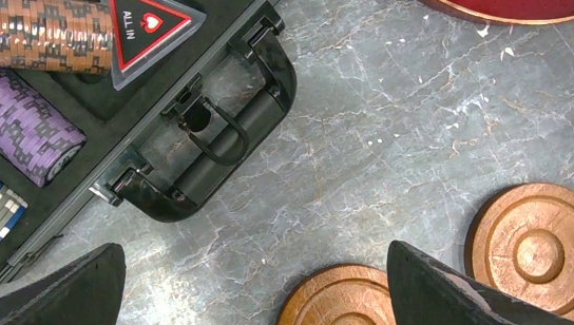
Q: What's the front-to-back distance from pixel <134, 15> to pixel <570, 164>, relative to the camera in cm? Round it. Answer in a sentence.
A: Pixel <570, 164> is farther from the camera than pixel <134, 15> by 9 cm.
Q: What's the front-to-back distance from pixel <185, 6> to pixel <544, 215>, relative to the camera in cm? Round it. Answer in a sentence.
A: Pixel <544, 215> is farther from the camera than pixel <185, 6> by 7 cm.
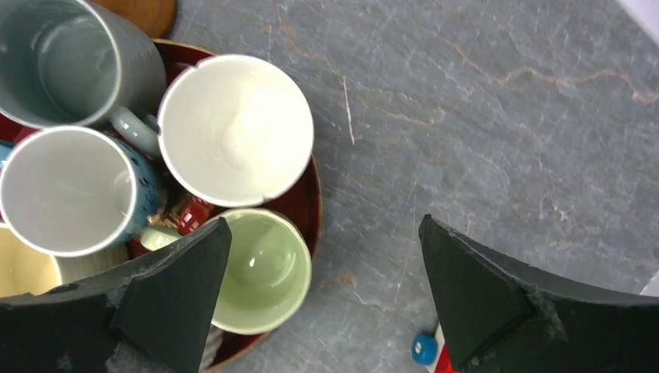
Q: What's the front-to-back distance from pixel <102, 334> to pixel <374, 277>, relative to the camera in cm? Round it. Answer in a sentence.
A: Pixel <374, 277> is farther from the camera than pixel <102, 334> by 27 cm.
